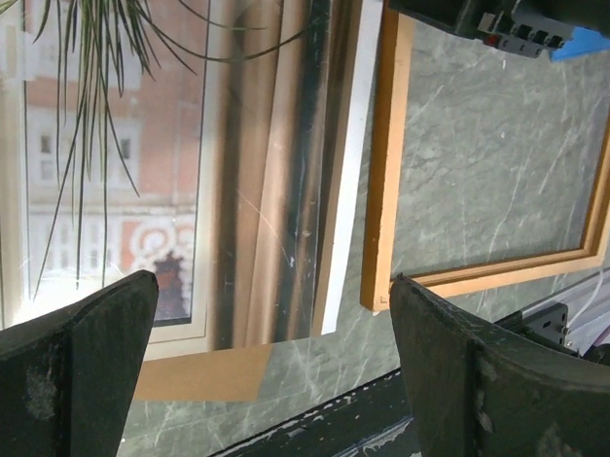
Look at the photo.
[request] Check whether pixel (604, 228) lies at a greater depth than pixel (159, 210).
[reply] Yep.
[request] Check whether pixel (335, 297) lies at a greater depth than pixel (195, 285).
[reply] Yep.
[request] Tell me the distance between pixel (159, 210) and pixel (146, 134). A rough figure will do.
[reply] ~5 cm.
[request] Any idea how far pixel (195, 285) is from pixel (604, 228)? A rough figure will do.
[reply] ~53 cm.
